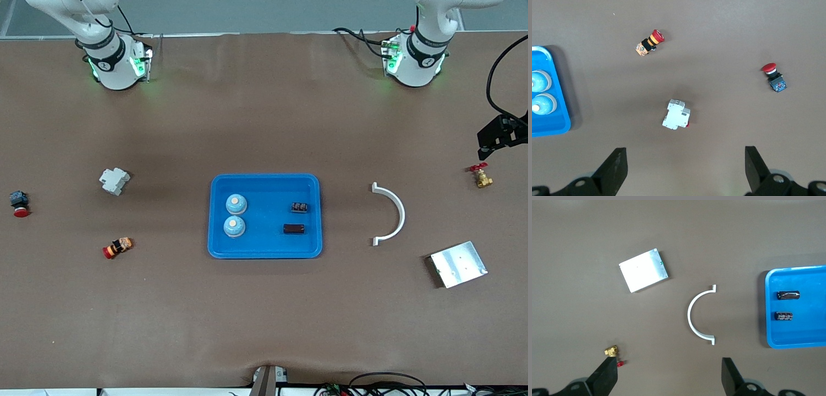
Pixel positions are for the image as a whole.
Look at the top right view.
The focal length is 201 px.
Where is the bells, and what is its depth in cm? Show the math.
Position in the image: (538, 81)
Endpoints: (541, 71), (541, 91)
Size in the image = 91 - 71 = 20 px
Real size ≈ 6.0 cm
Depth = focal length * real size / size in the image = 201 * 6.0 / 20 = 60.3 cm
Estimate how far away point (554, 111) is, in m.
0.610
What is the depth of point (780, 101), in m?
0.589
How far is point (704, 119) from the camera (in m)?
0.609
